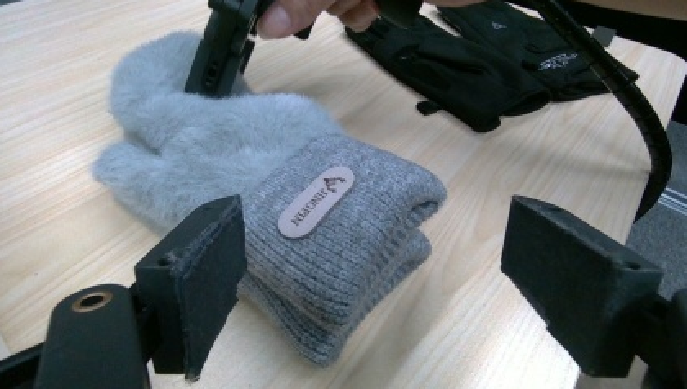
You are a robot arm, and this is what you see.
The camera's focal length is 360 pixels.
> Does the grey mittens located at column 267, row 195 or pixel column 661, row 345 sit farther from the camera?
the grey mittens located at column 267, row 195
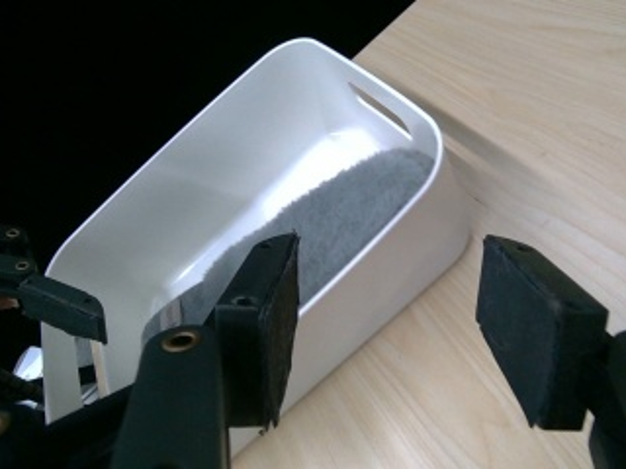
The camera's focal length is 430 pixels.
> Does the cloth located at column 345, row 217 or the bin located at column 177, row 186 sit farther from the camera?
the bin
